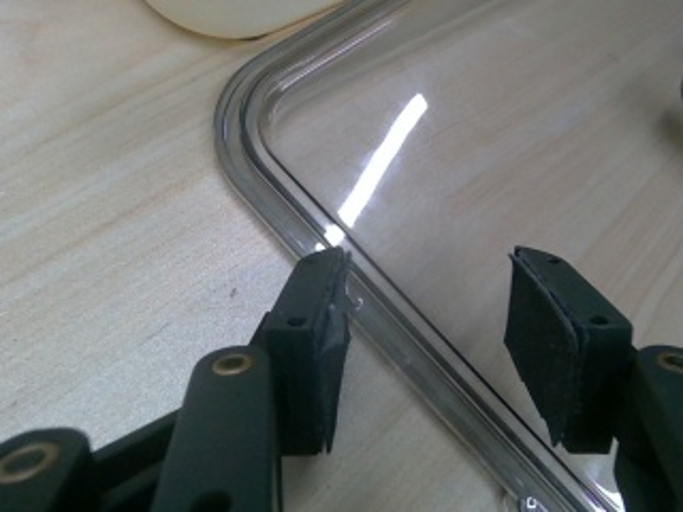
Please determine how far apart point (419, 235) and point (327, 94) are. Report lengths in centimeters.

5.2 centimetres

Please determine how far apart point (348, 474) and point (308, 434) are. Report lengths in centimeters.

3.4 centimetres

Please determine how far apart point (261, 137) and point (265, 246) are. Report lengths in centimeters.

3.3 centimetres

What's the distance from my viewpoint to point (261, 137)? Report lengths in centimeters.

13.1 centimetres

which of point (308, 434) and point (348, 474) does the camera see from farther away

point (348, 474)

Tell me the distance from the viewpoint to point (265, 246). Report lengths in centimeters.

11.8 centimetres

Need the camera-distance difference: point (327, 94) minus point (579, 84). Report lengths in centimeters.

-2.6 centimetres

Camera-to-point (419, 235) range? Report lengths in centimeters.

12.7 centimetres

